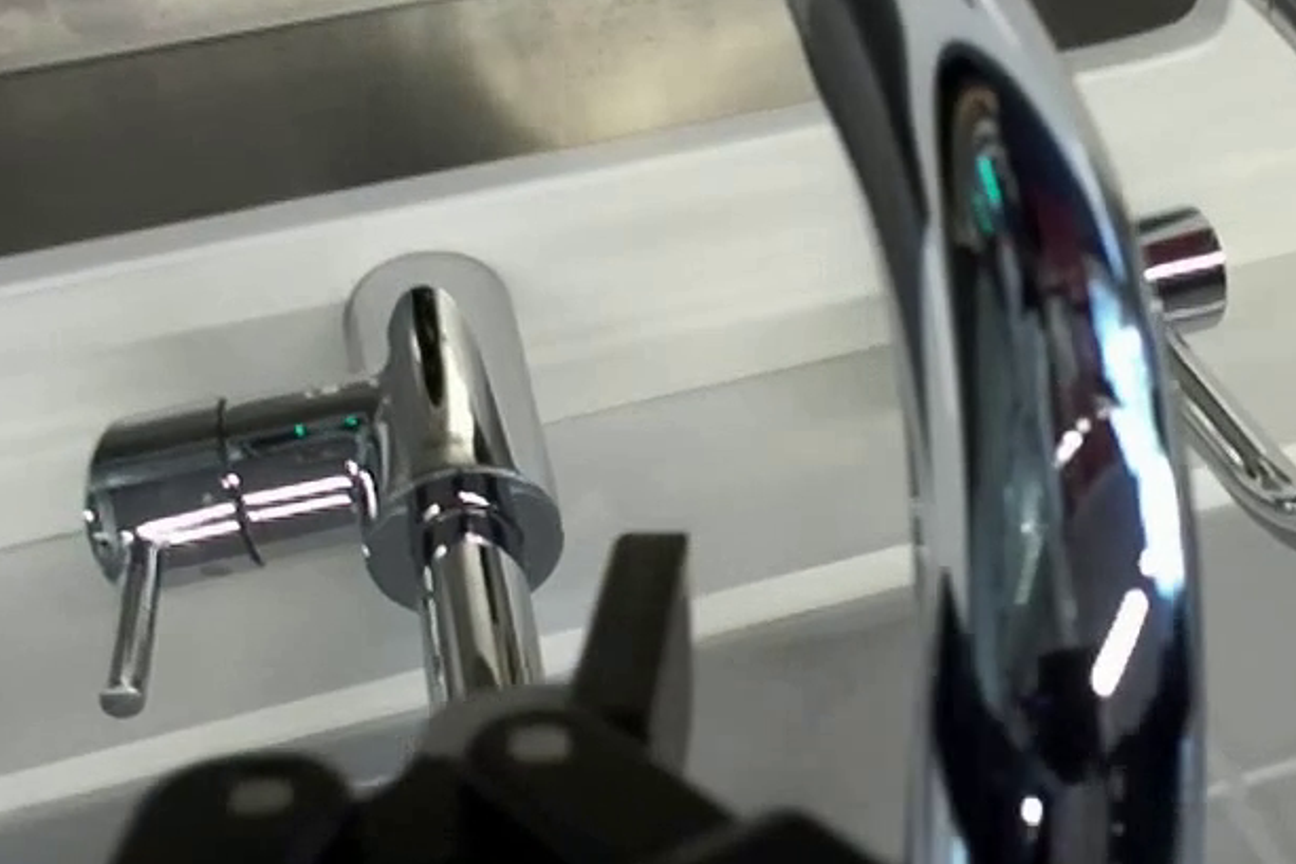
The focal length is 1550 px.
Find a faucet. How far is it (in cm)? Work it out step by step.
Position in the image: (392, 459)
Edge pixels: (86, 507), (549, 468)
Apparent size = sqrt((549 - 86)**2 + (507 - 468)**2) = 465 px
Actual size ~ 12.1 cm
Distance = focal length * actual size / apparent size = 1550 * 12.1 / 465 = 40.3 cm
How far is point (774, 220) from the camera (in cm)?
51.2
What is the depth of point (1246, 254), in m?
0.578
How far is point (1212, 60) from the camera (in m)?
0.529
